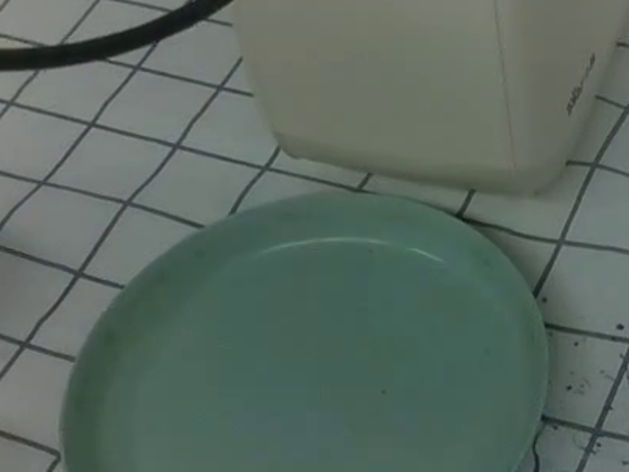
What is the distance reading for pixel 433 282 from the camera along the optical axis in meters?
0.573

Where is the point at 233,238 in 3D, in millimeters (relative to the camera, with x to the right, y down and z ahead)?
(-34, 1, 602)

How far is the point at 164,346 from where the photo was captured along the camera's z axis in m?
0.582

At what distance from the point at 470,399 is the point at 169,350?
0.128 m

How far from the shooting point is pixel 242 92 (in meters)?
0.685

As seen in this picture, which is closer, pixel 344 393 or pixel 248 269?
pixel 344 393

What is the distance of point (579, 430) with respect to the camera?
1.702 feet

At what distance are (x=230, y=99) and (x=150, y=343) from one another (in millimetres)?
151

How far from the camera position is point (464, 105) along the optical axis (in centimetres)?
54.0

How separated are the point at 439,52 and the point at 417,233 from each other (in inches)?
3.54

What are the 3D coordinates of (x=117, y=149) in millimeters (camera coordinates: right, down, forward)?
(-91, -40, 678)

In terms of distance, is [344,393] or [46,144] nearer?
[344,393]

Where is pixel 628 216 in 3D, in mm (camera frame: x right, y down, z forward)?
(130, -8, 579)

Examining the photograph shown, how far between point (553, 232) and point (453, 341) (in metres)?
0.071

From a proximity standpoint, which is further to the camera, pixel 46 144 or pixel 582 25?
pixel 46 144

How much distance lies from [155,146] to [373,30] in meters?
0.176

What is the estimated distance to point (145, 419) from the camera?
22.02 inches

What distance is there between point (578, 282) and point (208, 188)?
0.588 feet

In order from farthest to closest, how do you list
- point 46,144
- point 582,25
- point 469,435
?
point 46,144 > point 582,25 > point 469,435

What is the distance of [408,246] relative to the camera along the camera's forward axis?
586 millimetres

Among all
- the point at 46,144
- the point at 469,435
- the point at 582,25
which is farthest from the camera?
the point at 46,144

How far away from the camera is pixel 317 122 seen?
58.4 cm

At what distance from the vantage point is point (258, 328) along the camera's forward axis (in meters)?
0.576
